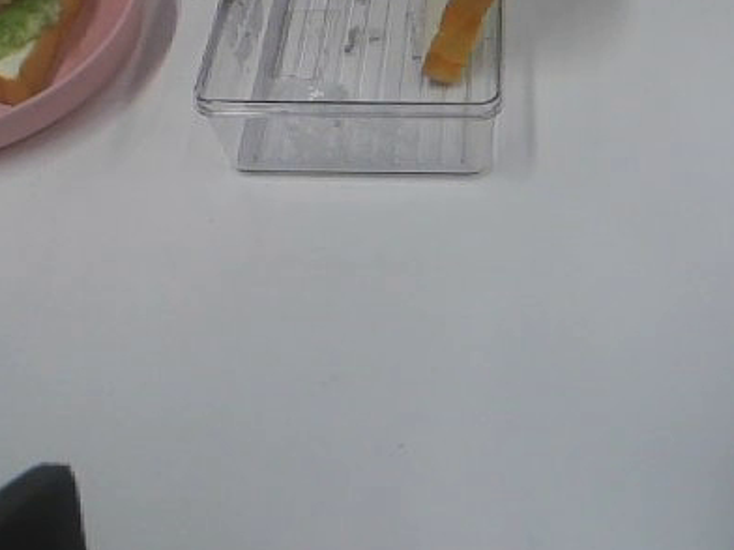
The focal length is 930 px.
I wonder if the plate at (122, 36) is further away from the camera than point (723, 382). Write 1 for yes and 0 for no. 1
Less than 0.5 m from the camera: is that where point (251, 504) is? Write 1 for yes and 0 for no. 1
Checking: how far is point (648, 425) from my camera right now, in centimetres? 34.2 cm.
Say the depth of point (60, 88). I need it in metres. 0.441 m.
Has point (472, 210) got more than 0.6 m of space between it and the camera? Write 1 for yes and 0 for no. 0
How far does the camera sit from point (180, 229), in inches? 16.4 in.
